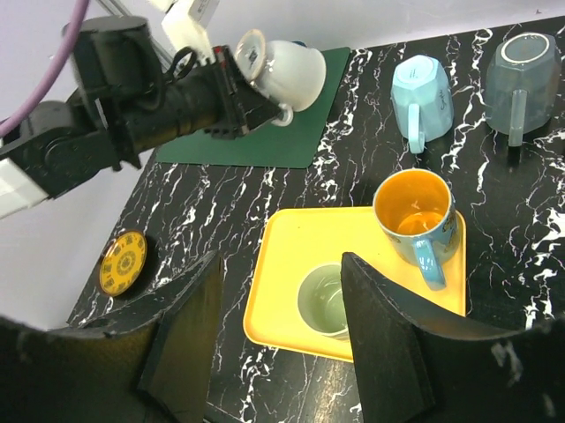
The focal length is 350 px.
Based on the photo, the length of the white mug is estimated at 12.0 cm.
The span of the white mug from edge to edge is 7.1 cm.
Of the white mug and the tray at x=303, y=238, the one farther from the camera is the tray.
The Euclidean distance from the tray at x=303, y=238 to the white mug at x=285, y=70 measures 25.7 cm.
